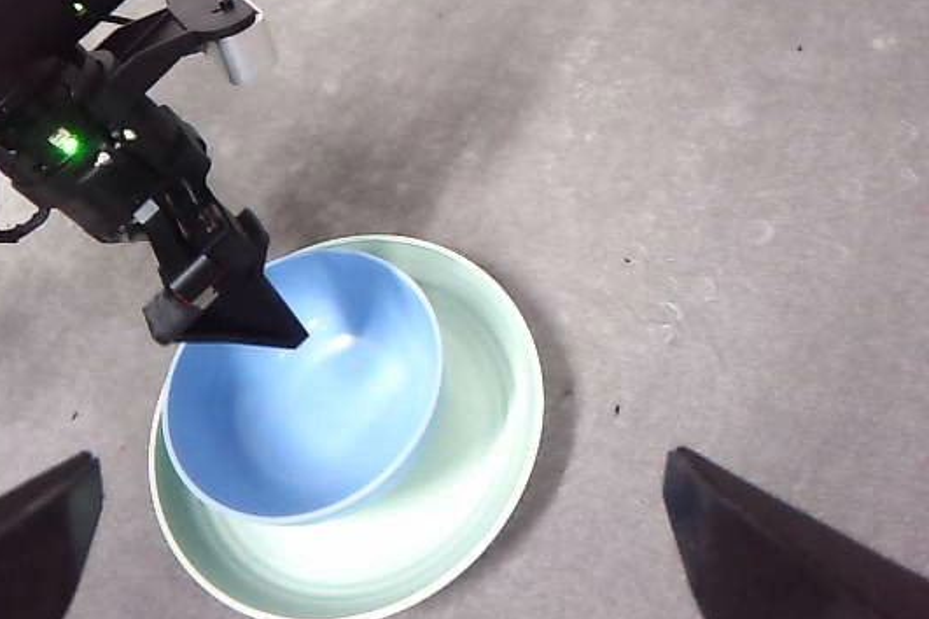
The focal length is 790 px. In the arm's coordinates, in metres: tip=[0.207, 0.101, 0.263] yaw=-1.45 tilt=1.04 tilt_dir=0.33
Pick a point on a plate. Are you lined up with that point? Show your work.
Plate: pixel (359, 567)
Going straight down, the gripper lands: below the picture
Gap right in the picture ≈ -0.092 m
Gap up in the picture ≈ 0.063 m
Picture right, in the arm's axes = (cos(yaw), sin(yaw)) = (cos(-1.45), sin(-1.45)) = (0.121, -0.993)
Picture up, in the arm's axes = (-sin(yaw), cos(yaw)) = (0.993, 0.121)
Move = gap right × picture right + gap up × picture up = -0.092 × (0.121, -0.993) + 0.063 × (0.993, 0.121) = (0.051, 0.099) m
Target = tip + move = (0.207, 0.101) + (0.051, 0.099) = (0.258, 0.200) m
Distance to move = √(0.051² + 0.099²) = 0.111 m
Lined up (within 0.02 m)? 0.111 ≥ 0.02, so no
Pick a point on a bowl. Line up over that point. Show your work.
Bowl: pixel (282, 436)
Going straight down, the gripper lands: below the picture
Gap right in the picture ≈ -0.130 m
Gap up in the picture ≈ 0.128 m
Picture right, in the arm's axes = (cos(yaw), sin(yaw)) = (cos(-1.45), sin(-1.45)) = (0.121, -0.993)
Picture up, in the arm's axes = (-sin(yaw), cos(yaw)) = (0.993, 0.121)
Move = gap right × picture right + gap up × picture up = -0.130 × (0.121, -0.993) + 0.128 × (0.993, 0.121) = (0.111, 0.145) m
Target = tip + move = (0.207, 0.101) + (0.111, 0.145) = (0.318, 0.246) m
Distance to move = √(0.111² + 0.145²) = 0.183 m
Lined up to begin with (within 0.02 m)? 0.183 ≥ 0.02, so no
